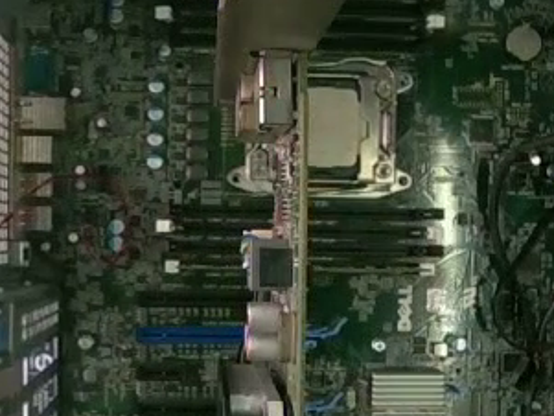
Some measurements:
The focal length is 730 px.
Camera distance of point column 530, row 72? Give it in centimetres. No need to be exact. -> 43
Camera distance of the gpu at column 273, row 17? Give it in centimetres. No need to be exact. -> 13
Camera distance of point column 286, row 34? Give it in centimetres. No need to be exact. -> 14
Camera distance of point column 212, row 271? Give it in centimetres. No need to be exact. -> 40
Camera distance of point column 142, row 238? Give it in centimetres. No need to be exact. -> 40
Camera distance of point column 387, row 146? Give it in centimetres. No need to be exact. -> 41
